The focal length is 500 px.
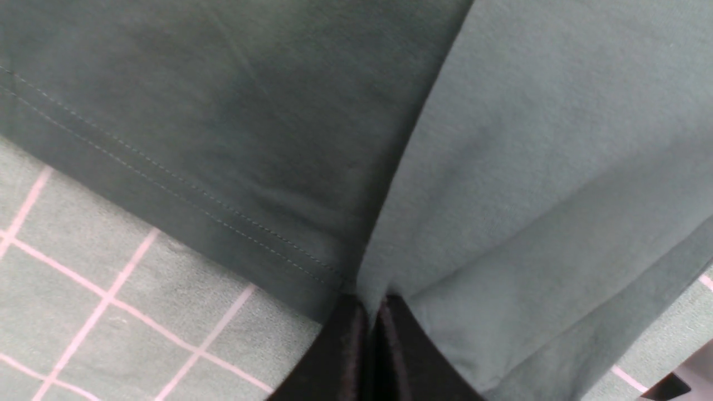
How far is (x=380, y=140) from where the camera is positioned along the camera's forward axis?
16.7 centimetres

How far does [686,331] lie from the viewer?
19.4 cm

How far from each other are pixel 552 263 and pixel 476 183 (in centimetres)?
4.2

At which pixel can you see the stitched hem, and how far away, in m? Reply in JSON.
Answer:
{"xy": [166, 183], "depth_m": 0.170}

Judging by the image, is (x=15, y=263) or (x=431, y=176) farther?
(x=15, y=263)

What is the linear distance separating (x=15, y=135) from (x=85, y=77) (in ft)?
0.103

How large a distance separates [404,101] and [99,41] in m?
0.095

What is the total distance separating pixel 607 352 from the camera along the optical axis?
188 mm

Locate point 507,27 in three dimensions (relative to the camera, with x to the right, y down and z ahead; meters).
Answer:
(0.042, -0.051, 0.143)

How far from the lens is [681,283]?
0.182 m

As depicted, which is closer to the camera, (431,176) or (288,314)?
(431,176)

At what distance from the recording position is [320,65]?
15.8 centimetres

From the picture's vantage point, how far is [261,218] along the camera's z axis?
0.576 feet

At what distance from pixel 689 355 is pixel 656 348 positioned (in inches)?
0.55

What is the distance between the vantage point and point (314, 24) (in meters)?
0.153

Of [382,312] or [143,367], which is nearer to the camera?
[382,312]

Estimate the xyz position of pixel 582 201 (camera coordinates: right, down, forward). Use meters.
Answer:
(0.071, -0.002, 0.162)

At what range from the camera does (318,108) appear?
16.2 cm
